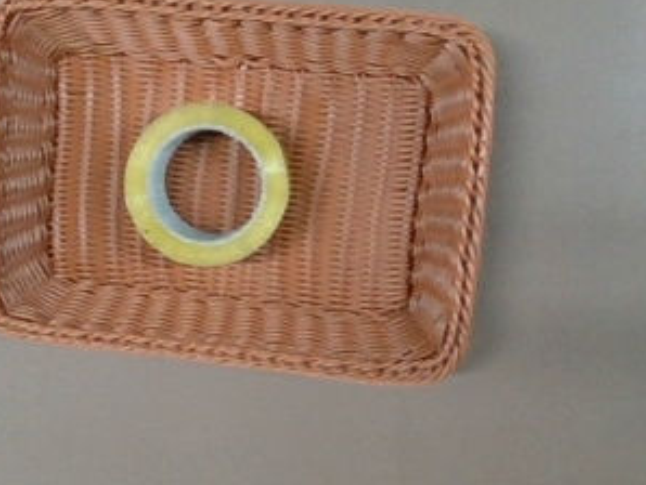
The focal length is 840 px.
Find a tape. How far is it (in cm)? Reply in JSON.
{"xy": [144, 187], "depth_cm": 59.4}
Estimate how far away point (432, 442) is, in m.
0.626
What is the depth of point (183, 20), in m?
0.572
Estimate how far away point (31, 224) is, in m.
0.622
